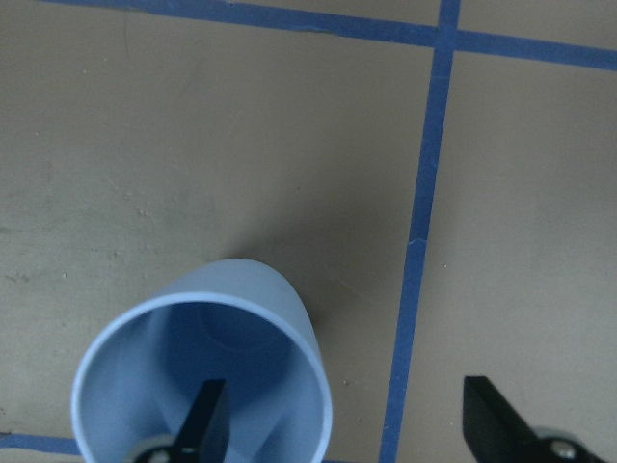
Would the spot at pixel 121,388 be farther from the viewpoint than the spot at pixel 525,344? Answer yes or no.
no
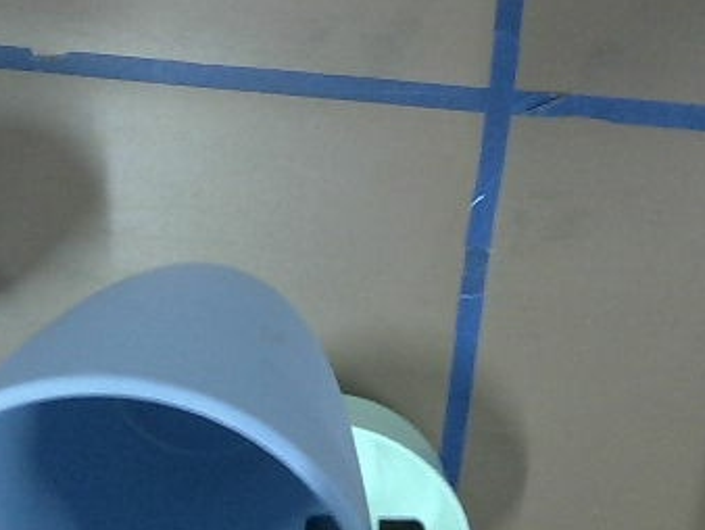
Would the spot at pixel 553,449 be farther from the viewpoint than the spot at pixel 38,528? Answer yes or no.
yes
